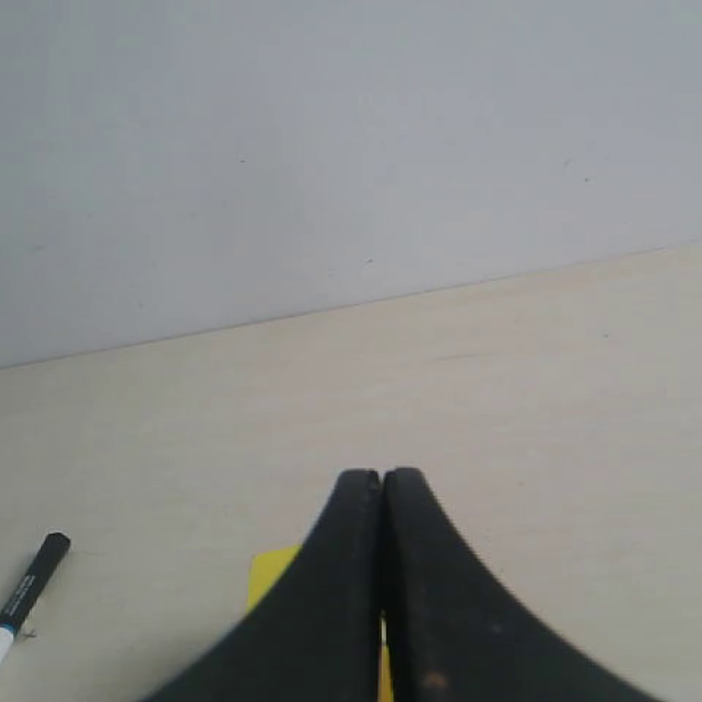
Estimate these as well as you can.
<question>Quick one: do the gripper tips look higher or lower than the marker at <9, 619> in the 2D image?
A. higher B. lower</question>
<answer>A.</answer>
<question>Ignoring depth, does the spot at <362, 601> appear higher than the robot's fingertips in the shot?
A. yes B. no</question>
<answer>B.</answer>
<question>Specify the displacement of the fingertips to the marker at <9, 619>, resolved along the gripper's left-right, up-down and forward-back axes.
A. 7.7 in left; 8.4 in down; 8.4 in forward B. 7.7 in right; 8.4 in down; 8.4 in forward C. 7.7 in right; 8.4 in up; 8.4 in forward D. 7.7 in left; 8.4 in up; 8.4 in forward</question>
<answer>A.</answer>
